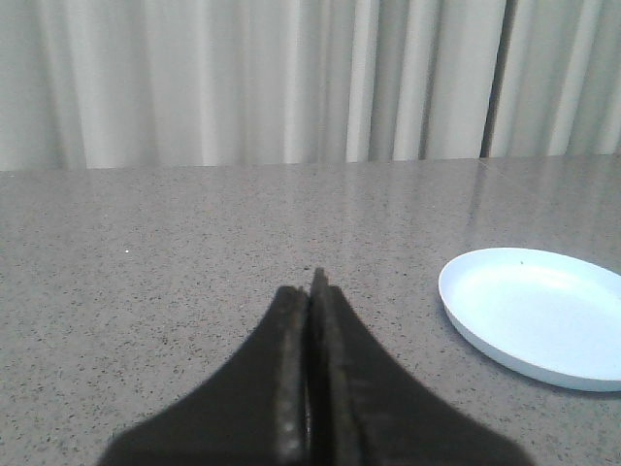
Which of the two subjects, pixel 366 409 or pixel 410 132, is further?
pixel 410 132

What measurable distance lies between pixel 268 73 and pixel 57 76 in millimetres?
312

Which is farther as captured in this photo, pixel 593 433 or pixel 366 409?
pixel 593 433

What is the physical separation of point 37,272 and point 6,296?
0.139ft

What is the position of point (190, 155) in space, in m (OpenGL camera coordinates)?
(-0.199, 0.092, -0.786)

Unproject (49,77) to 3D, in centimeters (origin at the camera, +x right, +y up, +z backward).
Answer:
(-39.1, 20.0, -71.5)

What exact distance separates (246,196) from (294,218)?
9.9cm

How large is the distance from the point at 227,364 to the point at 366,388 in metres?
0.024

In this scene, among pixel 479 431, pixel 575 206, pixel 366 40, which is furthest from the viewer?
pixel 366 40

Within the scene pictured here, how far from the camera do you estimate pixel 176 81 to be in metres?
0.737

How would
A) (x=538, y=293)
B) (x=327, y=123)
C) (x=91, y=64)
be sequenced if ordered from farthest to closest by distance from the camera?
(x=327, y=123), (x=91, y=64), (x=538, y=293)

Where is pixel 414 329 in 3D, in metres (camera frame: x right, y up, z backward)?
(0.084, -0.096, -0.390)

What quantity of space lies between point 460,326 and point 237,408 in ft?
1.103

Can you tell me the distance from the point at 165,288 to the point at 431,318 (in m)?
0.239

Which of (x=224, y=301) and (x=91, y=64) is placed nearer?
(x=224, y=301)

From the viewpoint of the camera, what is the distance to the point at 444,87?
823 mm

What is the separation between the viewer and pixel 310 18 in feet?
2.378

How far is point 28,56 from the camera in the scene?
0.693 metres

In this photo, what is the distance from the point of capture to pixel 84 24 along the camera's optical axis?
2.192ft

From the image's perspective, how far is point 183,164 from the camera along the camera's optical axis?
792 mm

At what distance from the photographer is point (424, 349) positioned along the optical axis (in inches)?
14.46

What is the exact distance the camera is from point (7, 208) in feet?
1.968

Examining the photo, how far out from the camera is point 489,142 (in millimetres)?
865
